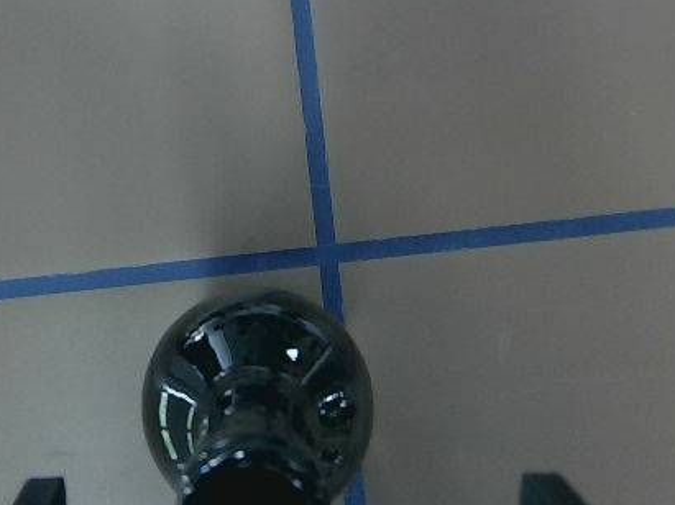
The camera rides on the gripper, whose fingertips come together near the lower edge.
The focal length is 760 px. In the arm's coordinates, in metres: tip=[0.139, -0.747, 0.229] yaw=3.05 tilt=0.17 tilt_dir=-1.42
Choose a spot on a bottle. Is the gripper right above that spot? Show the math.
Bottle: at (255, 399)
Spot straight below the gripper: (288, 494)
Offset right in the picture ≈ -0.008 m
Offset up in the picture ≈ 0.016 m
Picture right, in the arm's axes = (cos(yaw), sin(yaw)) = (cos(3.05), sin(3.05)) = (-0.996, 0.091)
Picture up, in the arm's axes = (-sin(yaw), cos(yaw)) = (-0.091, -0.996)
Move = offset right × picture right + offset up × picture up = -0.008 × (-0.996, 0.091) + 0.016 × (-0.091, -0.996) = (0.007, -0.017) m
Goal = tip + move = (0.139, -0.747) + (0.007, -0.017) = (0.146, -0.764) m
Distance to move = √(0.007² + (-0.017)²) = 0.018 m
Lined up (within 0.02 m)? 0.018 < 0.02, so yes
